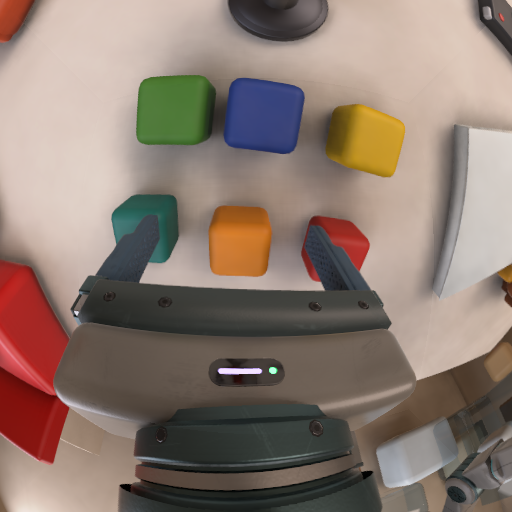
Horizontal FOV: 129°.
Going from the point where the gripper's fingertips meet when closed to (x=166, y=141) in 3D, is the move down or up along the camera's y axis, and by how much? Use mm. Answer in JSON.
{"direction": "up", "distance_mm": 55}

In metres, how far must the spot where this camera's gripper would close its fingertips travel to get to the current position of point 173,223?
0.06

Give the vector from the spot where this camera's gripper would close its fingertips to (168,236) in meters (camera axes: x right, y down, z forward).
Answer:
(-0.052, 0.003, 0.005)

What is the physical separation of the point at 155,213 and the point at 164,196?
0.106 feet

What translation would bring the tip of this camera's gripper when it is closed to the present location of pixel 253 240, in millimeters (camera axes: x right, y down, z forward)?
(14, 7, 2)

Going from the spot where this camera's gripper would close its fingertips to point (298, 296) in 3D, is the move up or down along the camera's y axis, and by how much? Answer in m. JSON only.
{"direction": "down", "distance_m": 0.033}

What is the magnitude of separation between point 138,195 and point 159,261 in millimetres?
63

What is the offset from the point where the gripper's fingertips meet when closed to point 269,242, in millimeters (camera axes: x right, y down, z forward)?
(26, 8, 7)

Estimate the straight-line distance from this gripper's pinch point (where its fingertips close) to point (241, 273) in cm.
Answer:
3.7

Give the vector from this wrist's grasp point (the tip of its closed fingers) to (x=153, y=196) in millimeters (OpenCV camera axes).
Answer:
(-71, -32, 13)

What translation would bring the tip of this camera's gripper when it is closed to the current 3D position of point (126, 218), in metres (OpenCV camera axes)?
(-0.081, -0.010, -0.014)

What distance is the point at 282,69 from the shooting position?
0.443ft

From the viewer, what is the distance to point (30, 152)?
0.463 ft

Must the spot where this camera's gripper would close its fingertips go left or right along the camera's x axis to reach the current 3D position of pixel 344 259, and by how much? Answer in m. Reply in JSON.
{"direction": "right", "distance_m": 0.069}

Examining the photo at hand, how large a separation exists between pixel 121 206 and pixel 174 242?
56 millimetres

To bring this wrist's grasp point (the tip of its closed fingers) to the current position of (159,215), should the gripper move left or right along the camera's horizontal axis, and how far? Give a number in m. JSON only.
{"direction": "left", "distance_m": 0.054}

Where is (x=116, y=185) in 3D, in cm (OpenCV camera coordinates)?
(-13.1, -6.6, 17.8)

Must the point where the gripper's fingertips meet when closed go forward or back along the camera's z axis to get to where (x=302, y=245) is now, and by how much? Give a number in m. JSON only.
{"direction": "forward", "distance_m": 0.062}

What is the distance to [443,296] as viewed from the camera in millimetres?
248

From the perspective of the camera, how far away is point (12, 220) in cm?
17.8
